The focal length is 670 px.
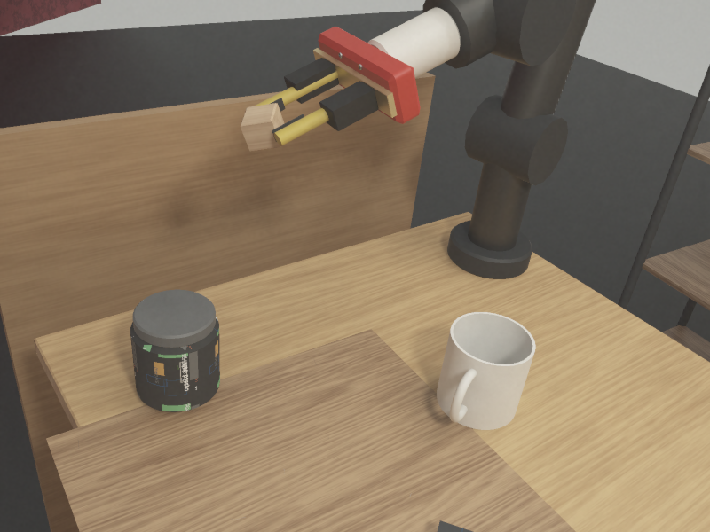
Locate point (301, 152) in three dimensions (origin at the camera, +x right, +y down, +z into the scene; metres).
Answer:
(-0.086, -0.181, 1.079)

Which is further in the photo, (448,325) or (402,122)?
(448,325)

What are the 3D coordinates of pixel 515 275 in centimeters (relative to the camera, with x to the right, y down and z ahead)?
(23.7, 1.4, 100.0)

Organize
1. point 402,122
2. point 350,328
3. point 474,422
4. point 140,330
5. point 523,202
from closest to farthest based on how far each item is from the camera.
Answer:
point 402,122 → point 140,330 → point 474,422 → point 350,328 → point 523,202

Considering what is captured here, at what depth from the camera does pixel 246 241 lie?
43.39 inches

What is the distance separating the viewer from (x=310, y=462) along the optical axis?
675 millimetres

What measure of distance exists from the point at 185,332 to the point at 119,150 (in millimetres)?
351

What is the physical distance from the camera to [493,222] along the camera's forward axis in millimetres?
975

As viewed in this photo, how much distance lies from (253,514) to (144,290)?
1.667 feet

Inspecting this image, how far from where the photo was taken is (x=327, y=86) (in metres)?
0.627

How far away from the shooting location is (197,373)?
690 millimetres

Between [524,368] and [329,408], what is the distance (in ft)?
0.702

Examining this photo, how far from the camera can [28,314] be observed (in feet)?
3.065

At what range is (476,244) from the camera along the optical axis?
1.008m

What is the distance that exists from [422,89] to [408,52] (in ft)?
1.909

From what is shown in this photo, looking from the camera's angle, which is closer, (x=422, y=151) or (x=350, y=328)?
(x=350, y=328)

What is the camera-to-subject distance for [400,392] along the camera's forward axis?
773 mm
